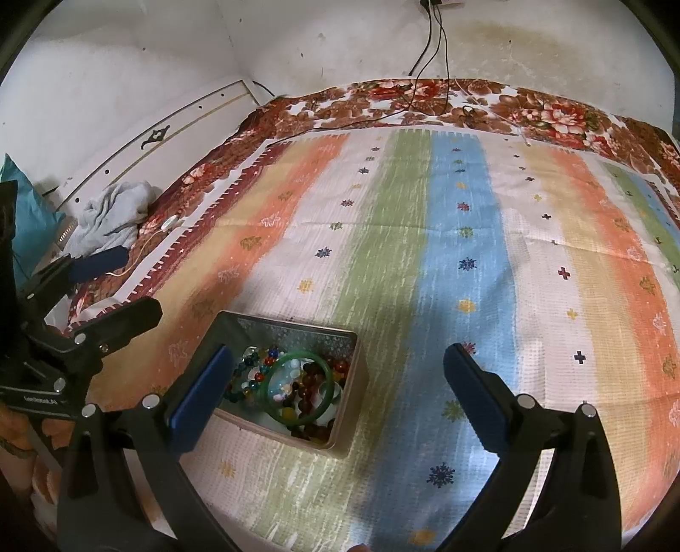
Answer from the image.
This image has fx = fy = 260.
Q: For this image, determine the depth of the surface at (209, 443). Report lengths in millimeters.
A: 202 mm
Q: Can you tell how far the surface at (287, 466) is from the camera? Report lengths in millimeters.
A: 181 mm
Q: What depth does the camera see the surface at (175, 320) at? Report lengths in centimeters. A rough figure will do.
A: 32 cm
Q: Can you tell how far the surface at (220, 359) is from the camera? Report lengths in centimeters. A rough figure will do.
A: 8 cm
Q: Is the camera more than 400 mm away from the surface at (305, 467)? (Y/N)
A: N
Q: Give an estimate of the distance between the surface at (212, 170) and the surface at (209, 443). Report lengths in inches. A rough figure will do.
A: 30 in
